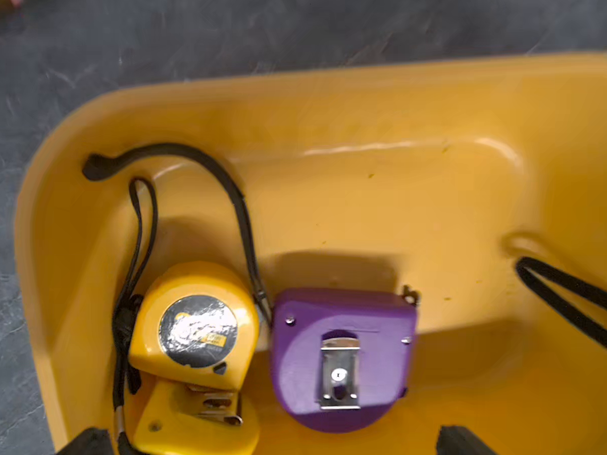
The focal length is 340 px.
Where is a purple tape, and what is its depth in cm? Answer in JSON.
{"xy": [340, 357], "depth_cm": 16.5}
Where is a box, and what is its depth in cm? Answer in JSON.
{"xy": [461, 201], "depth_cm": 18.8}
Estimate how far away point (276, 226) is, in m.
0.184
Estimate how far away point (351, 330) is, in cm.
16.4
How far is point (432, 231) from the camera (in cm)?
18.9
